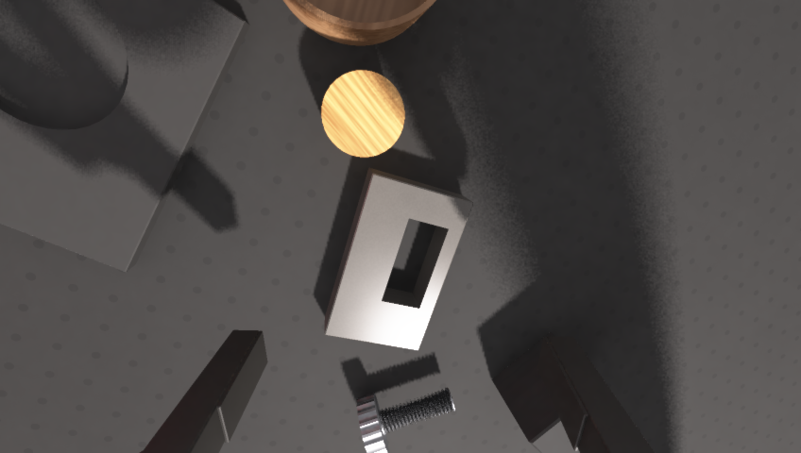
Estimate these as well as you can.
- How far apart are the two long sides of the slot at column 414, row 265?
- Around 1.9cm
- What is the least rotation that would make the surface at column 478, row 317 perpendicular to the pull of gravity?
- Around 0°
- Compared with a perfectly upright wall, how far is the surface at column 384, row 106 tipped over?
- Around 90°
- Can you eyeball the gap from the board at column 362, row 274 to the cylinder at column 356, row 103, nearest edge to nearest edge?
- Around 0.8cm
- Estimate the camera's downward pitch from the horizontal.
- Around 70°
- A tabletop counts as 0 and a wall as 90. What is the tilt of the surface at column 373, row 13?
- Around 0°
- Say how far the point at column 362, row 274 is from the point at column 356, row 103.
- Around 7.0cm
